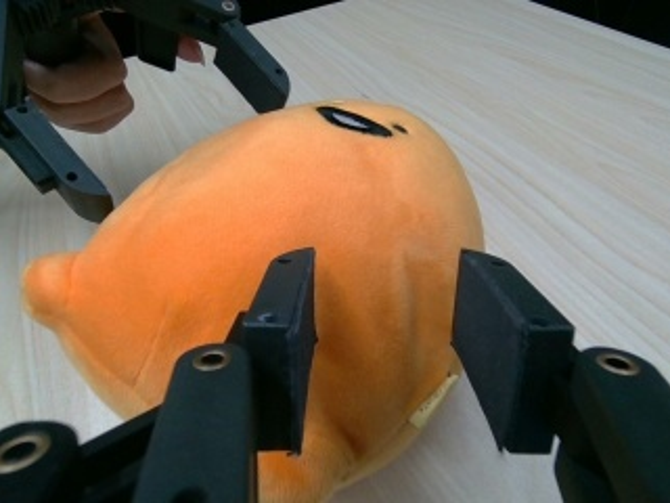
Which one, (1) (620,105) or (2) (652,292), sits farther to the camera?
(1) (620,105)

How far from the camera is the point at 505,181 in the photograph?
28.3 centimetres

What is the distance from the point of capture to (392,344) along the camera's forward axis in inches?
4.77

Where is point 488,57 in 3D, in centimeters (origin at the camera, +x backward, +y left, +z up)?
(-41.0, -14.0, 17.6)

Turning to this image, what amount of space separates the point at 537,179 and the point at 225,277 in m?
0.240

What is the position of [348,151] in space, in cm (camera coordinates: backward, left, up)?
(-12.1, -0.4, 2.6)

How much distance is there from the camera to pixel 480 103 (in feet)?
1.158

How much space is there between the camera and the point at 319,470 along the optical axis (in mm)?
108

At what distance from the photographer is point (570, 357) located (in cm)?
6.9

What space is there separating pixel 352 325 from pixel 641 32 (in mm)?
1568

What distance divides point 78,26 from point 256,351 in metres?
0.213

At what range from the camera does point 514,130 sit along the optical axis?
1.057 ft

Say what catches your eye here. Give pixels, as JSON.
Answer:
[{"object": "plush", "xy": [317, 239]}]

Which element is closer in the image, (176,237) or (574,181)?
(176,237)

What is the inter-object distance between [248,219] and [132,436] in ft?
0.220

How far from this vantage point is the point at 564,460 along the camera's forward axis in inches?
2.74

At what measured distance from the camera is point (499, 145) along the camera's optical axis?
31.1 cm

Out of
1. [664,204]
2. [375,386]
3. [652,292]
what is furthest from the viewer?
[664,204]
